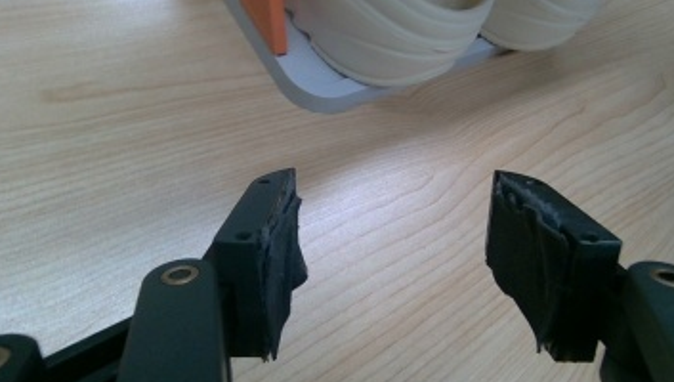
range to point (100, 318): 0.141 m.
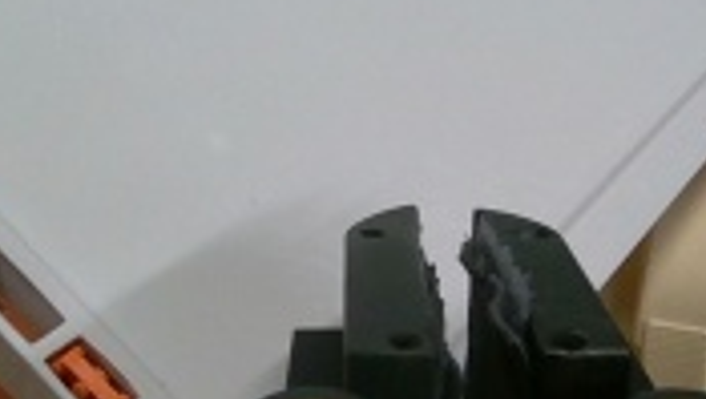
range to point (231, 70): 0.128 m.
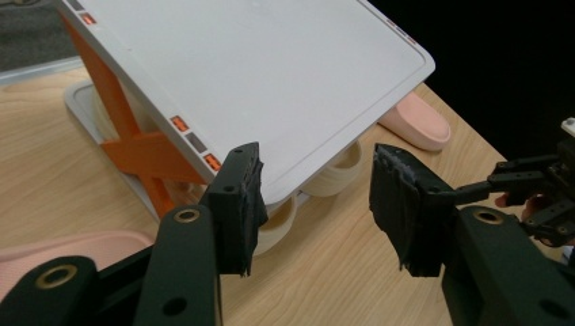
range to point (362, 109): 0.203 m.
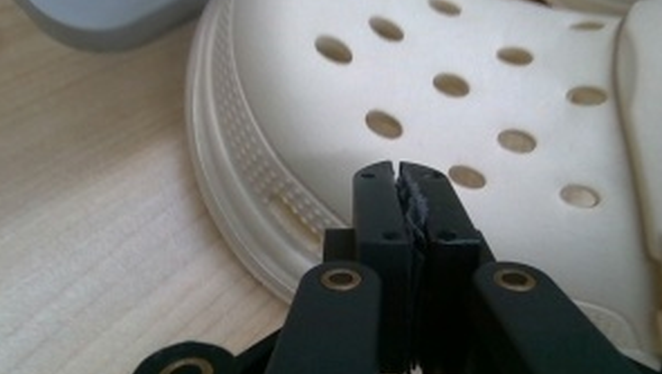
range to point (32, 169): 0.150 m.
